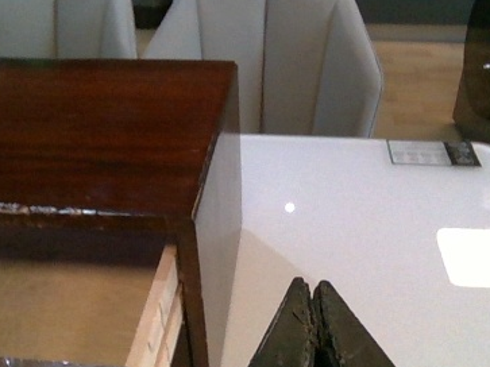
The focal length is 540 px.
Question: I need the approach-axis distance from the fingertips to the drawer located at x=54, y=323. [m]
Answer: 0.189 m

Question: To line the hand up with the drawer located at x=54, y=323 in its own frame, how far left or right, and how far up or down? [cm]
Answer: Left by 15.4 cm, down by 19.8 cm

